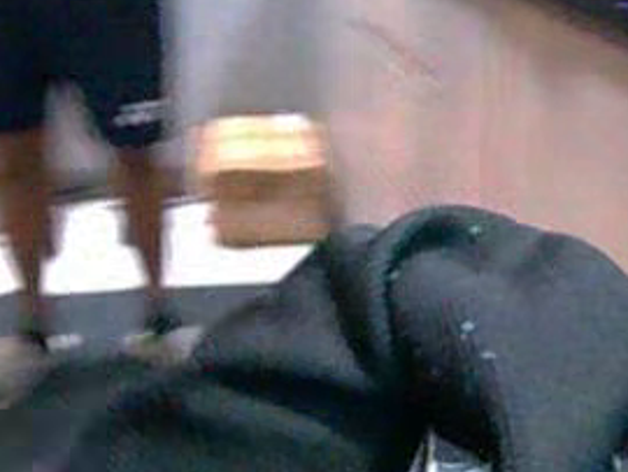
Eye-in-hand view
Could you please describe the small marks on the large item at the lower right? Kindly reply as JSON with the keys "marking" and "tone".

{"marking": "small scattered specks", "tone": "pale"}

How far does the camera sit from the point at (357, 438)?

10.6 centimeters.

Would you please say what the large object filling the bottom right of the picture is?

Dark, folded cloth

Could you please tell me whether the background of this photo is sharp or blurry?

Blurry

